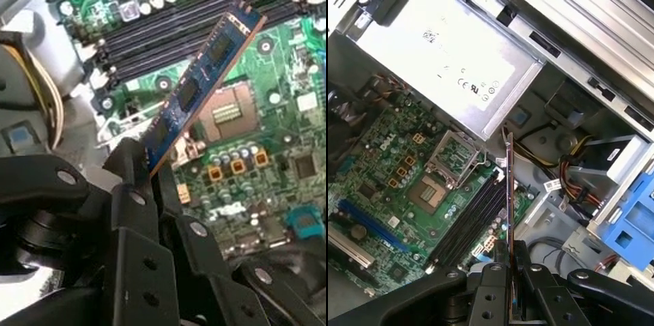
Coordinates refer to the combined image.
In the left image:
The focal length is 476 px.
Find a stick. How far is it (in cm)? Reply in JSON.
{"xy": [205, 78], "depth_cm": 13.6}
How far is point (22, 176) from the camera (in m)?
0.100
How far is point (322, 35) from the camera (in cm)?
32.4
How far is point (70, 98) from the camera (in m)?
0.356
